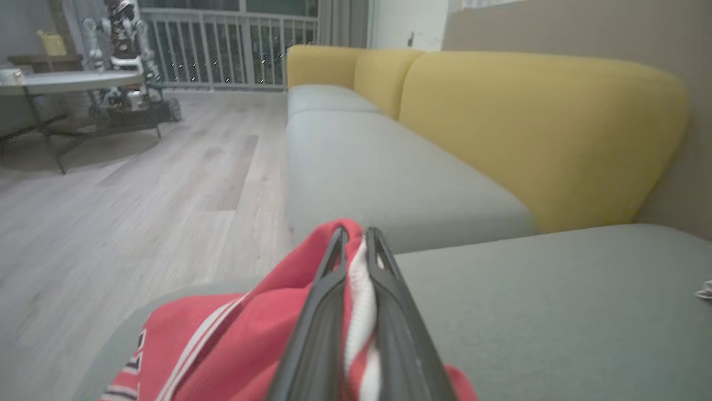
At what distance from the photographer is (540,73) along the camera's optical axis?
707mm

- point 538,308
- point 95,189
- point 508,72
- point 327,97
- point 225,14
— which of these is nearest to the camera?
point 538,308

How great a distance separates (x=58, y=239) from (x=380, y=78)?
184.6 cm

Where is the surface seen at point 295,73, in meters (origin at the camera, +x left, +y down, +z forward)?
(0.573, -1.314, 2.552)

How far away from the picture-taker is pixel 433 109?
3.963ft

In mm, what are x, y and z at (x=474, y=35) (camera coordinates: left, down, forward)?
(-618, -928, 1397)

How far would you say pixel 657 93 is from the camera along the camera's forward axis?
536 millimetres

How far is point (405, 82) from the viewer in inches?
59.05

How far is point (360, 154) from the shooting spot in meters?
0.829

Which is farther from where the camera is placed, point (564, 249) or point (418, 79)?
point (418, 79)

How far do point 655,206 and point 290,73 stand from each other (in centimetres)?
270.2

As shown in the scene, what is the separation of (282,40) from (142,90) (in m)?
1.804

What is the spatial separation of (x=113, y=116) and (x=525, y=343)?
9.507 ft

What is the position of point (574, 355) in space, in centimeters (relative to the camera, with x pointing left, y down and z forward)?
(-22.7, 14.9, 27.2)

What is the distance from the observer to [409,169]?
2.441 ft

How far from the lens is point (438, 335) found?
29.2cm

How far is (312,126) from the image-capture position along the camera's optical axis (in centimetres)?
112.1

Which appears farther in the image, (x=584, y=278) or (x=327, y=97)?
(x=327, y=97)

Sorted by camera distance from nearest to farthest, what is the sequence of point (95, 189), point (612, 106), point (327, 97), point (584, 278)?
point (584, 278) < point (612, 106) < point (95, 189) < point (327, 97)

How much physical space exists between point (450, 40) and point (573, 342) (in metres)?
1.792

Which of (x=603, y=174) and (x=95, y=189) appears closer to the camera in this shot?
(x=603, y=174)

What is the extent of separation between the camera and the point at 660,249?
0.464m

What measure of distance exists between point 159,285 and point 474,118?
1.157 meters
